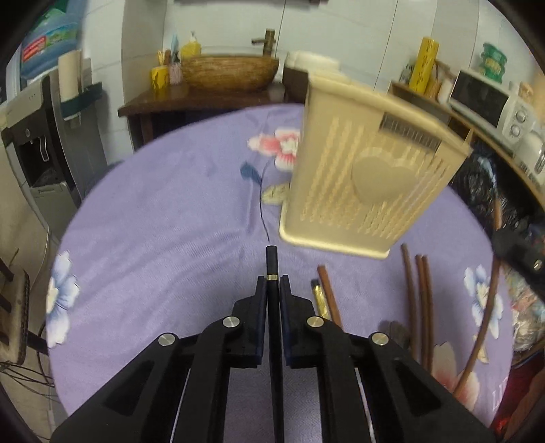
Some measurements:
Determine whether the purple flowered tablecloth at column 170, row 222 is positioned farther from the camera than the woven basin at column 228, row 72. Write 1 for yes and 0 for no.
0
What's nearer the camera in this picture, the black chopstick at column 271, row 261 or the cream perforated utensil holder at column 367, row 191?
The black chopstick.
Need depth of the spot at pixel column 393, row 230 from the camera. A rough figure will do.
About 18cm.
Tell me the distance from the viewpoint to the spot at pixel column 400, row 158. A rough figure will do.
About 12cm.
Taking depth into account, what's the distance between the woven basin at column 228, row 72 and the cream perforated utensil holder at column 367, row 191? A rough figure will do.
About 63cm.
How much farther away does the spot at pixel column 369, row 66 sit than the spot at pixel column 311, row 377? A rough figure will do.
About 68cm.
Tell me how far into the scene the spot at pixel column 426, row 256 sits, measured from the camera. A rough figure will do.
About 23cm.
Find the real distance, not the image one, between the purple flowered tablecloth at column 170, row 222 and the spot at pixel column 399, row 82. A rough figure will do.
About 136cm.
